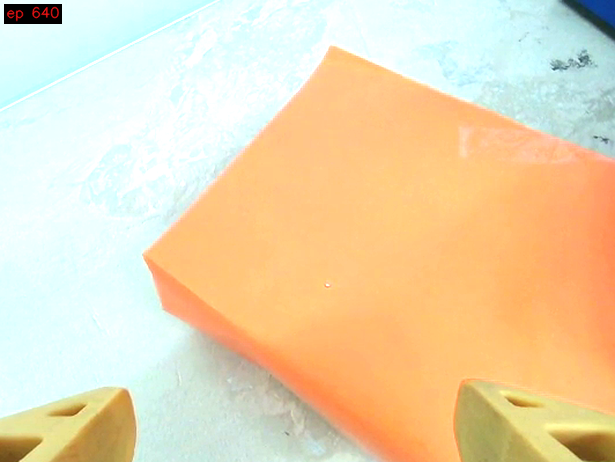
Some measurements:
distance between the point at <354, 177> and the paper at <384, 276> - 4.9 centimeters.
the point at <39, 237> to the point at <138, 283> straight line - 8.9 centimeters.
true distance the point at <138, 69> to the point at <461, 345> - 35.2 centimeters.
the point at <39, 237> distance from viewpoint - 29.7 centimeters.
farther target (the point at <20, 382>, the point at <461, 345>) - The point at <20, 382>.
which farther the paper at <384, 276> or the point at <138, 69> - The point at <138, 69>.
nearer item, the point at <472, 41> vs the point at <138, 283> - The point at <138, 283>.
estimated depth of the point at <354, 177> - 20.2 centimeters.
